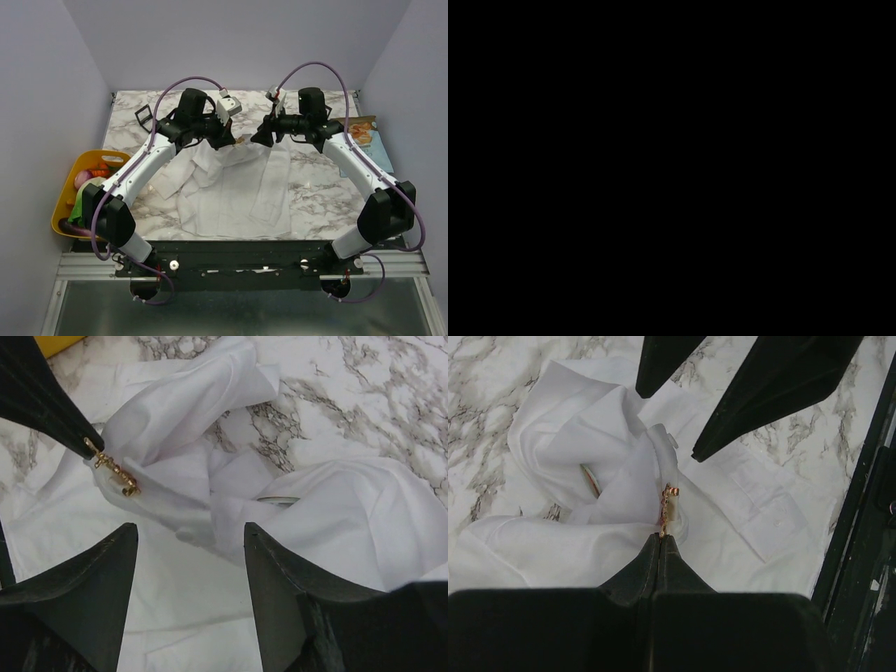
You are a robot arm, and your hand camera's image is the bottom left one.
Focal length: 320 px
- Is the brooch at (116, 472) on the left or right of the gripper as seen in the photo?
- left
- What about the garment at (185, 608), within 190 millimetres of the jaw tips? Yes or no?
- no
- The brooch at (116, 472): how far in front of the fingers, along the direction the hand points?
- about 33 millimetres
